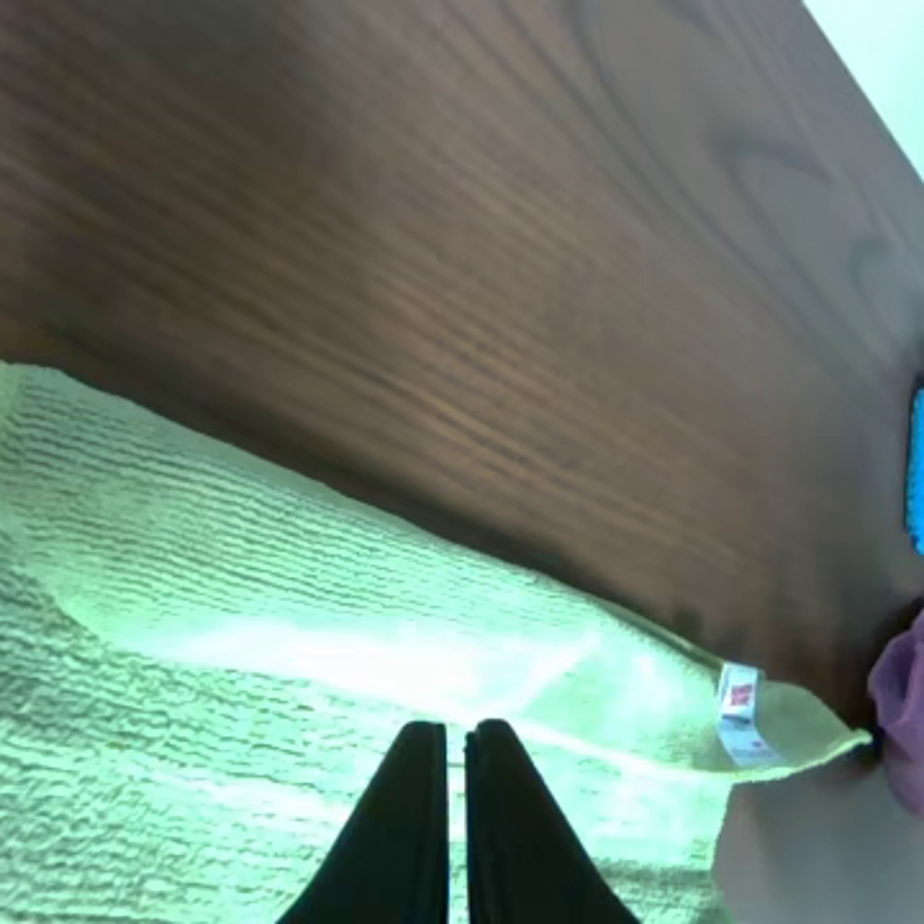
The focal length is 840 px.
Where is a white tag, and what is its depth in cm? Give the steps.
Position in the image: (735, 691)
Edges: (728, 662), (754, 767)
Size in the image = sqrt((754 - 728)^2 + (767 - 662)^2) = 108 px
Real size ≈ 3.7 cm
Depth = focal length * real size / size in the image = 840 * 3.7 / 108 = 28.8 cm
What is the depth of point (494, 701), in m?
0.23
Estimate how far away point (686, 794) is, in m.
0.30
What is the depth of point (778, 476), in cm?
38.4
